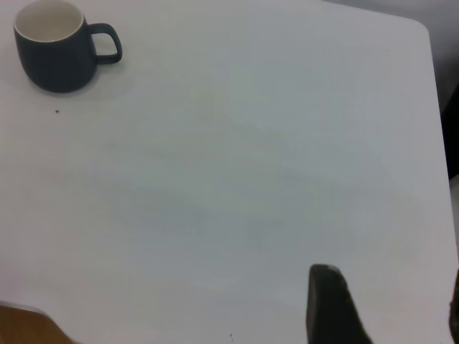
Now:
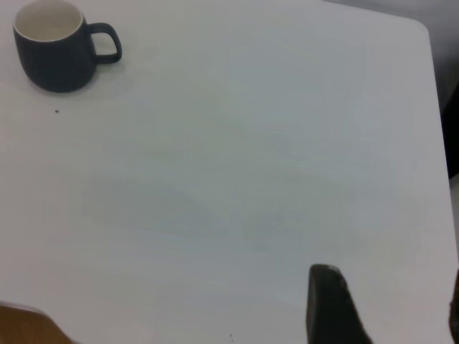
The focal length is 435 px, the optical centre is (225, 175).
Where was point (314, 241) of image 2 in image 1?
[314, 241]
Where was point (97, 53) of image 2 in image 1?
[97, 53]
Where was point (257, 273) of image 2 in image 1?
[257, 274]
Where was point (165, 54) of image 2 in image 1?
[165, 54]
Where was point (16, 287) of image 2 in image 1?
[17, 288]
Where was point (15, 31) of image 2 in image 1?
[15, 32]
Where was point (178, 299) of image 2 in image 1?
[179, 300]
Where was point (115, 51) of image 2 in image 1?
[115, 52]
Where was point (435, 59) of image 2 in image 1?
[436, 60]
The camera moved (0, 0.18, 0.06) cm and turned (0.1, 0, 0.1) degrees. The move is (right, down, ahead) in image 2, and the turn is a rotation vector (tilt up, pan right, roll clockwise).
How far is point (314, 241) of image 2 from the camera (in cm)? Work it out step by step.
Match in image 1: (314, 241)
Lens distortion: small
With the camera's turn undone = (314, 241) rotated by (-0.1, 0, -0.1) degrees = (314, 242)
Shift in y = 242 - 241 = 1 px, too small to triangulate
Depth: about 49.5 cm
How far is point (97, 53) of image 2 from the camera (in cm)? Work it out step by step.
Match in image 1: (97, 53)
Lens distortion: small
With the camera's turn undone = (97, 53) rotated by (-0.1, 0, -0.1) degrees = (97, 54)
Shift in y = 54 - 53 = 1 px, too small to triangulate
Depth: about 60.1 cm
